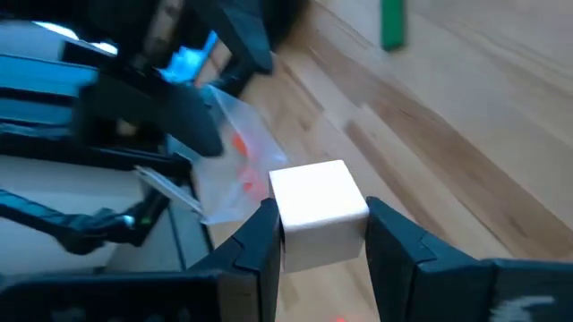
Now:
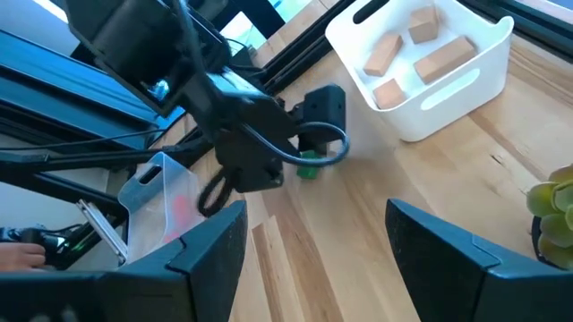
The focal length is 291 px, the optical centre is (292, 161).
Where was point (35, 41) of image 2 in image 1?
[20, 54]
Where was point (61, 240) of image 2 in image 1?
[129, 217]
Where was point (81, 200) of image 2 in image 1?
[137, 166]
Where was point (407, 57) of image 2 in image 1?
out of view
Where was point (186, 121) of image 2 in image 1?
[213, 59]
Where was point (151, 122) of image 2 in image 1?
hidden
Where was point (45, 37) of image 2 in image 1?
[28, 47]
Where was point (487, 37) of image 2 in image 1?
out of view
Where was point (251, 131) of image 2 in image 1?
moved
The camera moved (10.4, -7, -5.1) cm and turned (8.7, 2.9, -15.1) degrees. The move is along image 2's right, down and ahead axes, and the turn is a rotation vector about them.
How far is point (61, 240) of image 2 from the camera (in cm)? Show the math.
Same point in image 1: (129, 217)
Lens distortion: small
With the camera's turn undone = (129, 217) rotated by (-8.7, -2.9, 15.1) degrees = (88, 216)
Parallax in x = 88 - 61 = 27 px
Pixels from centre = 88 - 292 = -204 px
Depth = (focal length × move right - pixels from centre × move ahead) / parallax = (291 × 10.4 - (-204) × (-5.1)) / 27 = (3026.4 - 1040.4) / 27 = 1986 / 27 = 73.6 cm
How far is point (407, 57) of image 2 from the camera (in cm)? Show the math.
Same point in image 1: out of view, so can't triangulate
Depth ≈ 39.5 cm
